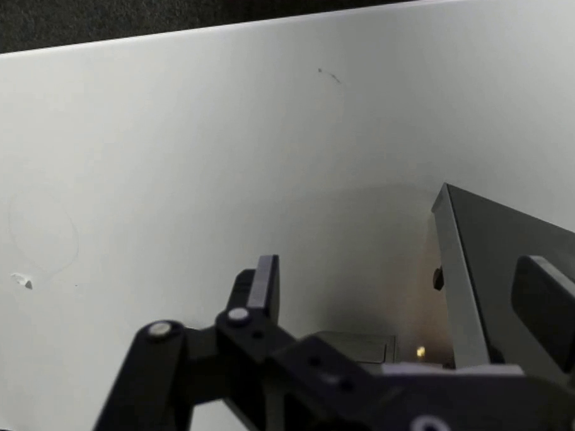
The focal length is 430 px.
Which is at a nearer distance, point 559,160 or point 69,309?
point 559,160

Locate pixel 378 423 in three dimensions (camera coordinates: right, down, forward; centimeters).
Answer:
(1.5, 3.5, 7.1)

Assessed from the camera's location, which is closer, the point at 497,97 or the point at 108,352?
the point at 497,97

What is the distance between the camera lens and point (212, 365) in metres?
0.112

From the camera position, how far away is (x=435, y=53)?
30.1 centimetres

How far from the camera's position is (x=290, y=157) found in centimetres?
35.7

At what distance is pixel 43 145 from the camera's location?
416mm

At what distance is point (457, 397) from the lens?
7.7 cm

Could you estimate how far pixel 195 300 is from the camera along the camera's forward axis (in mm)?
437

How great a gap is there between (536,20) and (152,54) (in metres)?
0.284

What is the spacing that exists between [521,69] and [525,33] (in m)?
0.023

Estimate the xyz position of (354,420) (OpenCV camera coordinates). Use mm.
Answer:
(11, 35, 73)

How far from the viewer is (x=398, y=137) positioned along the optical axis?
12.92 inches

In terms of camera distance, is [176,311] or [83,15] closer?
[176,311]

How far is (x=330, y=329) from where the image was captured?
0.409 metres

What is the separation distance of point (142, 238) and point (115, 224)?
0.030 metres

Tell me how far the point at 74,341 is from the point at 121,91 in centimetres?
30.0
